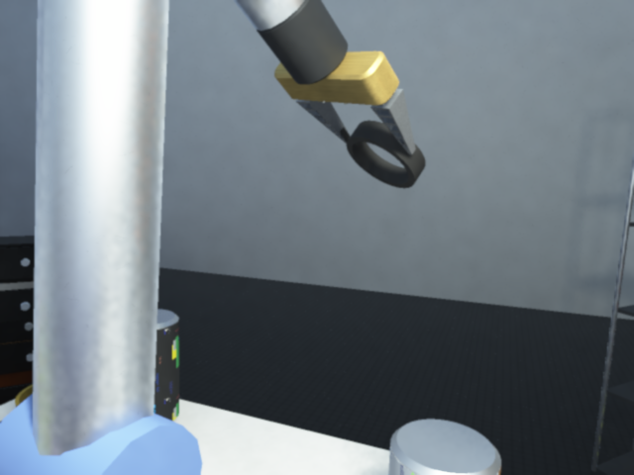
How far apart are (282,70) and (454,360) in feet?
7.040

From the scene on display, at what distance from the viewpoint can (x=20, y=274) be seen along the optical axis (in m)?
1.756

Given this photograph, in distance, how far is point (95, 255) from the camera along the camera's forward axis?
0.768 feet

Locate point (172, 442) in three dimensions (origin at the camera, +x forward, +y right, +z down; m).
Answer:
(0.265, -0.078, 0.112)

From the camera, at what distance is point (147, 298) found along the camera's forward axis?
10.06 inches

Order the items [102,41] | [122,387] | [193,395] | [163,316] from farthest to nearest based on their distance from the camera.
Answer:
[193,395] → [163,316] → [122,387] → [102,41]

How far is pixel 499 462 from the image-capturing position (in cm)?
32.3

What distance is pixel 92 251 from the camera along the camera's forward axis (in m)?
0.233

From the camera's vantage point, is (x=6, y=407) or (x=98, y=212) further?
(x=6, y=407)

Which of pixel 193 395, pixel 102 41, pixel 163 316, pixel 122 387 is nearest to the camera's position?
pixel 102 41

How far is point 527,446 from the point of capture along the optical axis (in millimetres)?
1662

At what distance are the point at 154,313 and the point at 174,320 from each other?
290 mm

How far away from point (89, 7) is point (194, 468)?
0.248 m

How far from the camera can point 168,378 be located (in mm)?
537

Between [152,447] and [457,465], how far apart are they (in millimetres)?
189

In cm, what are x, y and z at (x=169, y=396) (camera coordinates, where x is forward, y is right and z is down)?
(54.1, -16.3, 17.6)

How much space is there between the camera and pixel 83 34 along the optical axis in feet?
0.731

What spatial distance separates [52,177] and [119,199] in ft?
0.105

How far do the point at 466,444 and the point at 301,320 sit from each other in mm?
2605

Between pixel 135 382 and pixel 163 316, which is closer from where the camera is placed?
pixel 135 382

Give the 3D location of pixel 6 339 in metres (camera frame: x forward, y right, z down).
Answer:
(1.766, -1.125, 0.371)

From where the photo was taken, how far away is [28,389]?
45.5 cm
